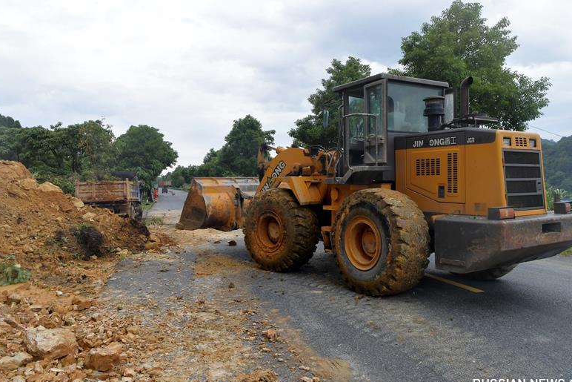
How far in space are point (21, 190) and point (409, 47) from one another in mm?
13518

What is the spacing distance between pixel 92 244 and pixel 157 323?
16.3 ft

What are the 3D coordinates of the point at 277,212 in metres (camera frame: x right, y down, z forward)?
(-0.15, 0.37, 7.79)

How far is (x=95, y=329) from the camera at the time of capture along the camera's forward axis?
4.63m

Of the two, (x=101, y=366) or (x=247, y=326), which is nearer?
(x=101, y=366)

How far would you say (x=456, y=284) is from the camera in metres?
6.55

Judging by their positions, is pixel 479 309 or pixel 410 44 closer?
pixel 479 309

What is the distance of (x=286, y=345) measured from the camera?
442 cm

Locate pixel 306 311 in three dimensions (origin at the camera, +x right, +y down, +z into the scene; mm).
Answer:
(247, 1471, 5486)

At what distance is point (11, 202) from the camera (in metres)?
9.95

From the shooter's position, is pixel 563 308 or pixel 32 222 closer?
pixel 563 308

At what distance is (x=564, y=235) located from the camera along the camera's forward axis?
5.50 m

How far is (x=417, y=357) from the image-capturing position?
4147 mm

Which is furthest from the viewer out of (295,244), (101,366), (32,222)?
(32,222)

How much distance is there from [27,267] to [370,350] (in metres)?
6.25

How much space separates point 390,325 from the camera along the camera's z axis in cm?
495

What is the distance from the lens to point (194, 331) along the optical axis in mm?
4812

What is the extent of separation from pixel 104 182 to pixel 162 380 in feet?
38.1

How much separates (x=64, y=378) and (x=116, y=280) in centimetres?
376

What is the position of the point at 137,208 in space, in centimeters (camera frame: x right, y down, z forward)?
(-549, 66, 1646)

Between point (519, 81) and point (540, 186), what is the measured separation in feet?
37.2

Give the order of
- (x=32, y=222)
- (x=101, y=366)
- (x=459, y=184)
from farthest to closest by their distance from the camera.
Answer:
(x=32, y=222) > (x=459, y=184) > (x=101, y=366)

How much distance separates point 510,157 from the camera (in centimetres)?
561
